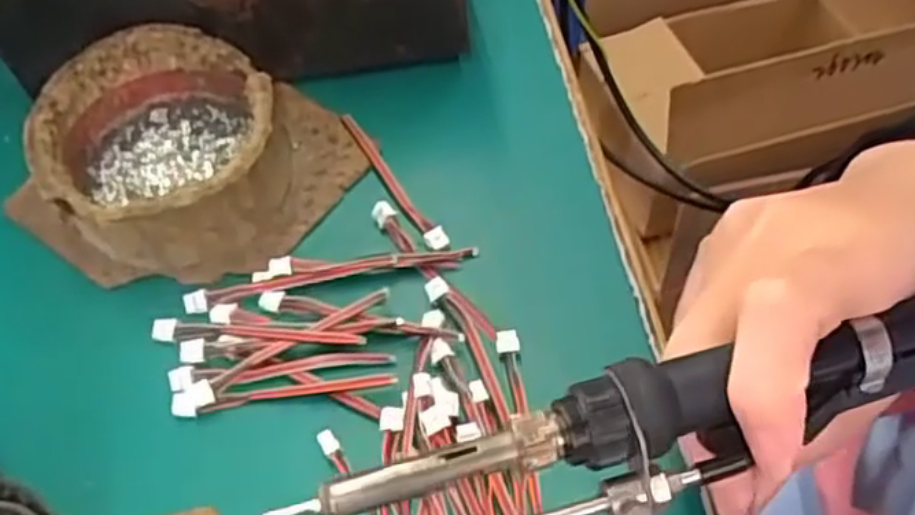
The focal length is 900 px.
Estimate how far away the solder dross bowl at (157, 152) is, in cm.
33.3
